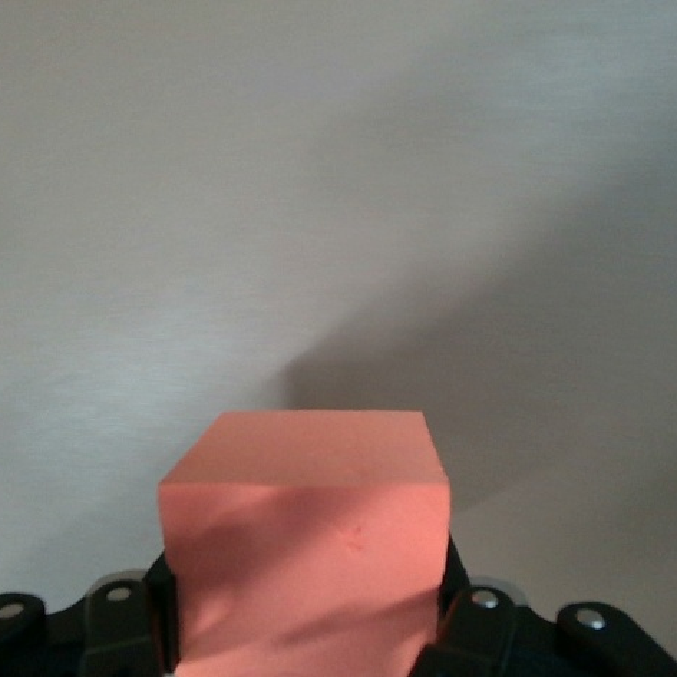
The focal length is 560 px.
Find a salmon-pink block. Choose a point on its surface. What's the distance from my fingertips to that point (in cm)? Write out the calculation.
Where the fingertips would meet: pixel (316, 560), depth ≈ 16.4 cm
Salmon-pink block: pixel (307, 517), depth ≈ 12.0 cm
Forward = object depth − fingertip depth = 12.0 − 16.4 = -4.4 cm
Right of the fingertips ≈ 0.1 cm
Down from the fingertips ≈ -2.6 cm
Total distance = √(forward² + right² + down²) = √((-4.4)² + 0.1² + (-2.6)²) = 5.1 cm
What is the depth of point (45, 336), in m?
0.207
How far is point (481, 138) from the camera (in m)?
0.188
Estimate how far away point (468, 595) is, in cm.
11.5
